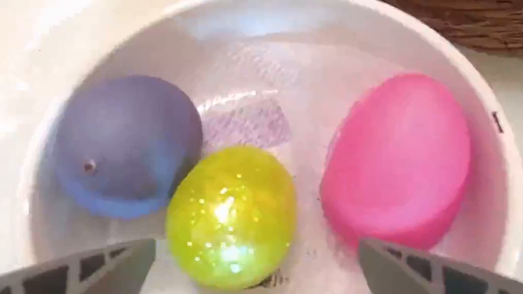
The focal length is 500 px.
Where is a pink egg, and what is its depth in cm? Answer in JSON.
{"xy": [400, 151], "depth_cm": 13.2}
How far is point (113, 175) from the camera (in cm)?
13.2
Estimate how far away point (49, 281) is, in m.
0.093
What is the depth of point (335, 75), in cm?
17.6
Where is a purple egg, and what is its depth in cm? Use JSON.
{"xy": [129, 133], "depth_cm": 13.5}
